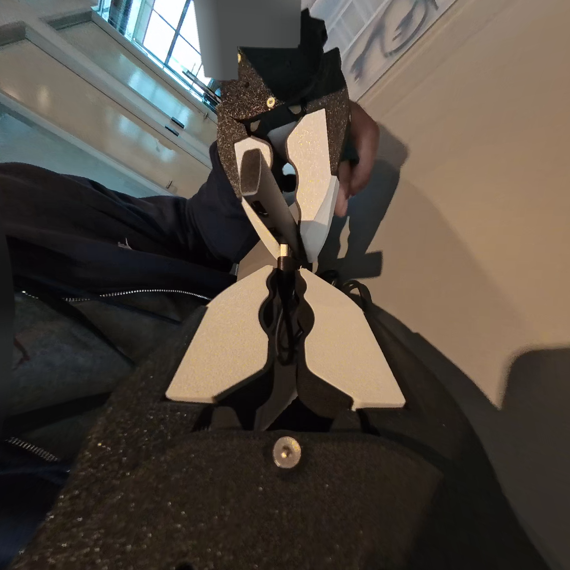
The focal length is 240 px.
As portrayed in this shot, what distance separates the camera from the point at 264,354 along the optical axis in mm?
76

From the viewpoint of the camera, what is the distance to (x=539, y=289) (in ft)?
0.346

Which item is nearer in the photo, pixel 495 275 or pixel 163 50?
pixel 495 275

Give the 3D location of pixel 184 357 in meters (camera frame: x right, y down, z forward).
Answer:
(-0.031, 0.022, 0.074)

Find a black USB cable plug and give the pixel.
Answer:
[284, 262]

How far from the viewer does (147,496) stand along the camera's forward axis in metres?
0.043

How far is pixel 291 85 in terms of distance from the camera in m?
0.148

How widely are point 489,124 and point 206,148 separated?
352.8cm

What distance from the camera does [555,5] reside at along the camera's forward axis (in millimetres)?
152

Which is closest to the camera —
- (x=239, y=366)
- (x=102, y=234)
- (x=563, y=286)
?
(x=239, y=366)

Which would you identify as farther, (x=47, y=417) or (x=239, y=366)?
(x=47, y=417)

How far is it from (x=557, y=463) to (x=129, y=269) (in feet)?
1.114

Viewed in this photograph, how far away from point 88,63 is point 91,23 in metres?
1.116

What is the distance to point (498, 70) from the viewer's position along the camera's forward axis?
16.6cm

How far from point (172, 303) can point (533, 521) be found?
0.309 meters

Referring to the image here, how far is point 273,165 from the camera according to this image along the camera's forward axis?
0.160m

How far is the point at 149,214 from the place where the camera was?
33.9cm

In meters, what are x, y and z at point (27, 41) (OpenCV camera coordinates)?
(-2.266, -2.143, 2.101)
